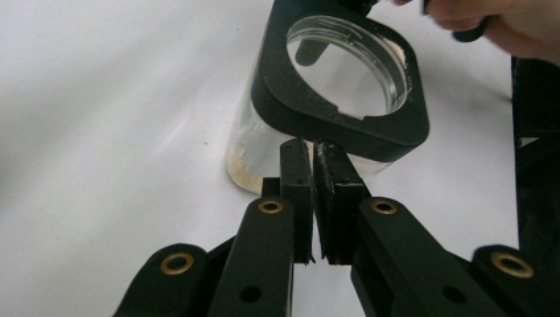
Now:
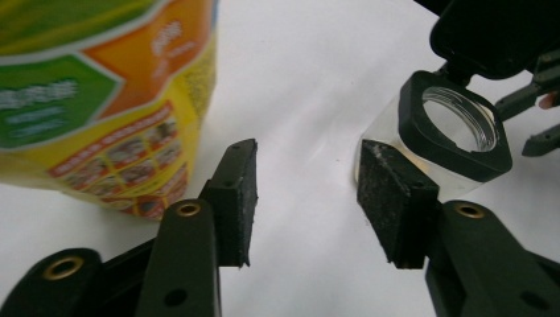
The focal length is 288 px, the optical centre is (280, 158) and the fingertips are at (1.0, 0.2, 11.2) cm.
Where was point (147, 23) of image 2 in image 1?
out of view
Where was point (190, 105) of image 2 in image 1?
out of view
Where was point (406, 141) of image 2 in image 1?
[261, 114]
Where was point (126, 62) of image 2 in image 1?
out of view
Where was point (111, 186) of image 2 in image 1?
out of view
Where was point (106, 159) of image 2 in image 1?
out of view
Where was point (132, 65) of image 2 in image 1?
out of view
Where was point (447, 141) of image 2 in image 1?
[321, 106]
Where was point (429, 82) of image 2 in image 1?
[305, 9]
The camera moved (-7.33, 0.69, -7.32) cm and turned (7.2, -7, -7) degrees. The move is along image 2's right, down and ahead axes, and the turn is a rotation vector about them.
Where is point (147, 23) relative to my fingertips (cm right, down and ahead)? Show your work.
Same point in image 1: out of view, so can't triangulate
Depth by eye ≈ 9.2 cm
Right of the camera = (x - centre x) * depth / focal length = (147 - 280) * 9.2 / 288 = -4.2 cm
Down from the camera = (y - centre y) * depth / focal length = (23 - 158) * 9.2 / 288 = -4.3 cm
Offset = (right, down, depth) - fingertips = (-4.2, -4.3, 9.2) - (1.0, 0.2, 11.2) = (-5.2, -4.5, -2.0) cm
Would the fingertips close on that exact spot? no
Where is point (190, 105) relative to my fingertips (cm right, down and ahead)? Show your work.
Same point in image 1: out of view, so can't triangulate
Depth by eye ≈ 14.3 cm
Right of the camera = (x - centre x) * depth / focal length = (190 - 280) * 14.3 / 288 = -4.5 cm
Down from the camera = (y - centre y) * depth / focal length = (105 - 158) * 14.3 / 288 = -2.6 cm
Offset = (right, down, depth) - fingertips = (-4.5, -2.6, 14.3) - (1.0, 0.2, 11.2) = (-5.5, -2.8, 3.1) cm
Would the fingertips close on that exact spot? no
